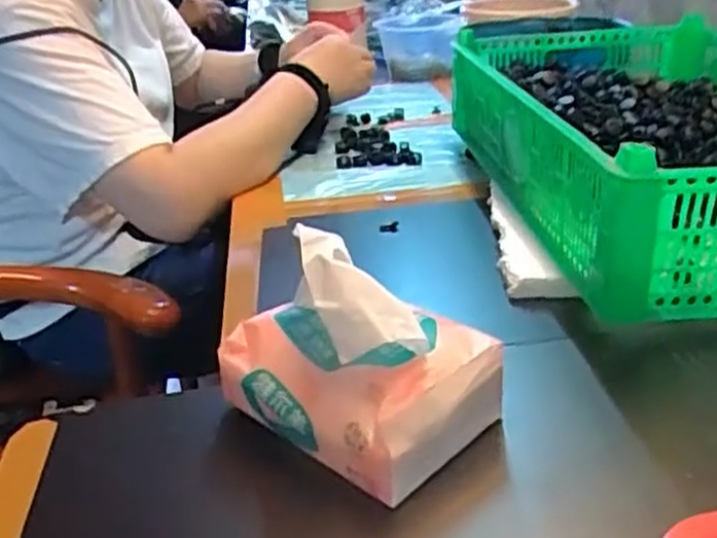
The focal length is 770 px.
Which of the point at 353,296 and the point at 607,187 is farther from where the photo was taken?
the point at 607,187

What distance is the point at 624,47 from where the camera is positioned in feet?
2.85

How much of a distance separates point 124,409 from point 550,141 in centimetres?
34.6

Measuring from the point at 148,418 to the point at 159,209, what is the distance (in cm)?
32.9

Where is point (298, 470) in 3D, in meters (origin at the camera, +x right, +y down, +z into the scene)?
(-0.032, 0.108, 0.416)

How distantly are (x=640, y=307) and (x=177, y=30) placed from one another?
830mm

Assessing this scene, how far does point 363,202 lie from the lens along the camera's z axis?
2.399ft

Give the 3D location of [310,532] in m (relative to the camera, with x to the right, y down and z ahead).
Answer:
(-0.024, 0.129, 0.382)

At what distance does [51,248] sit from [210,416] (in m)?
0.51

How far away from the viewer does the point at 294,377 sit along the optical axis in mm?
415

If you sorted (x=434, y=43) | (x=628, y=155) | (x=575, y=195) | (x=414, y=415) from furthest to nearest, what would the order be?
(x=434, y=43) → (x=575, y=195) → (x=628, y=155) → (x=414, y=415)

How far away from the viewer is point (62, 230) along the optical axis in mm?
863

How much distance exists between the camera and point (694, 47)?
85.0 cm

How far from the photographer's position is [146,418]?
1.557 feet

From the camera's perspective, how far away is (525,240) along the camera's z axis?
1.956 ft

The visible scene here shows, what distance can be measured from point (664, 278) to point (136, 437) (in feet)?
1.12

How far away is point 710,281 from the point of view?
49.3cm

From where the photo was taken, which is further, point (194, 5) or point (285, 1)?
point (285, 1)

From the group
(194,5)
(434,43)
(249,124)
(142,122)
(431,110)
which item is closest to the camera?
(142,122)

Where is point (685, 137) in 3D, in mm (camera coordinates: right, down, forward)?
(286, -115, 668)

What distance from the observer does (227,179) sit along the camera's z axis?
771 mm

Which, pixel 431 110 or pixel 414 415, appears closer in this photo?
pixel 414 415

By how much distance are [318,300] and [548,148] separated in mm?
267
